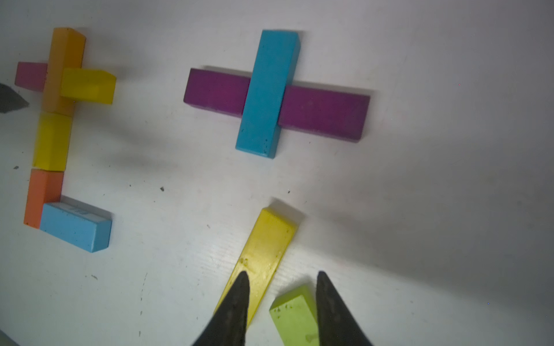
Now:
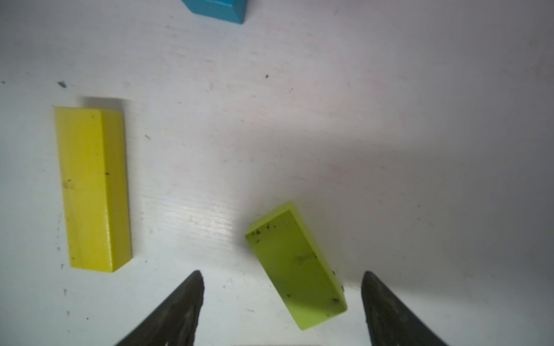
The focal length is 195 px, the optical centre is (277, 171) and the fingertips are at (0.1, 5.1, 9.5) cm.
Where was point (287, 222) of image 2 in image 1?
[301, 305]
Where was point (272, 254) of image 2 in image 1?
[289, 330]
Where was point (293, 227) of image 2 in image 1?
[305, 310]
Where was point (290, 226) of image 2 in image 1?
[303, 309]
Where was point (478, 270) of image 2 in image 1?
out of view
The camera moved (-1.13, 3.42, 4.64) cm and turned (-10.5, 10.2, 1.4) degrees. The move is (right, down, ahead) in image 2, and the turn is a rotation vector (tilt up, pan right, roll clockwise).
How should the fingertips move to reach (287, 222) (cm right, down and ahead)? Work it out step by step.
Match in image 1: (301, 305)
Lens distortion: small, but non-square pixels can throw off triangulation
Estimated depth: about 9.7 cm
Right of the camera: about 0.5 cm
Down from the camera: about 2.3 cm
Offset = (right, down, depth) - fingertips = (0.5, 2.3, 9.7) - (0.1, 5.1, 9.5) = (0.4, -2.8, 0.2) cm
Between the fingers? no
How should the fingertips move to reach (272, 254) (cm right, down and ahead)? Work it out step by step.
Match in image 1: (289, 330)
Lens distortion: small, but non-square pixels can throw off triangulation
Estimated depth: about 10.0 cm
Right of the camera: about -0.3 cm
Down from the camera: about 4.0 cm
Offset = (right, down, depth) - fingertips = (-0.3, 4.0, 10.0) - (0.1, 5.1, 9.5) = (-0.4, -1.1, 0.5) cm
Between the fingers? maybe
